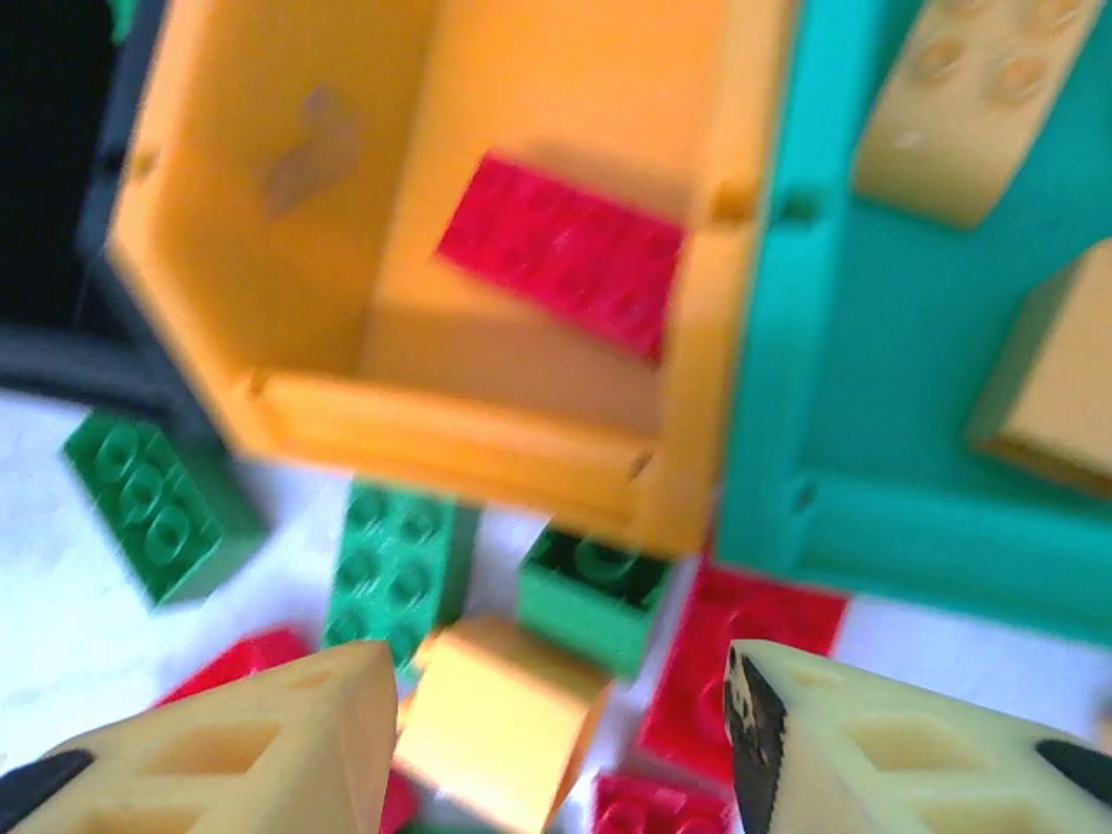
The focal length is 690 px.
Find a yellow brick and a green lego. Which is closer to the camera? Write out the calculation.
Yellow brick: at (982, 68), depth: about 14.6 cm
Green lego: at (176, 511), depth: about 19.7 cm
Depths: 14.6 < 19.7
Answer: yellow brick
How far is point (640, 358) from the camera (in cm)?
17.8
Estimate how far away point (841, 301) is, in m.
0.17
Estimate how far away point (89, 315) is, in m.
0.24
